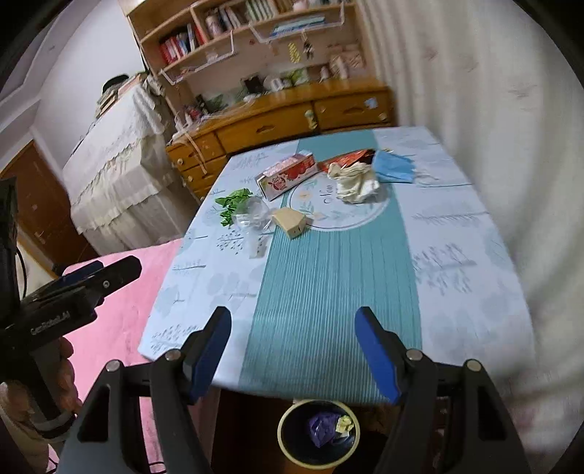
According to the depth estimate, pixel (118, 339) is 0.53 m from the camera.
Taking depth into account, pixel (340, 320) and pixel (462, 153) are 0.49 m apart.
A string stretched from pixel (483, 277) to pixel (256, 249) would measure 0.38 m.
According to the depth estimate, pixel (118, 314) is 0.59 m from the camera.
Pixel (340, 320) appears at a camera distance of 0.27 m.
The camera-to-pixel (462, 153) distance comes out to 0.39 m.
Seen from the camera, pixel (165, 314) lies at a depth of 0.36 m.
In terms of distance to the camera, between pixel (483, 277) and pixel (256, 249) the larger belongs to pixel (256, 249).
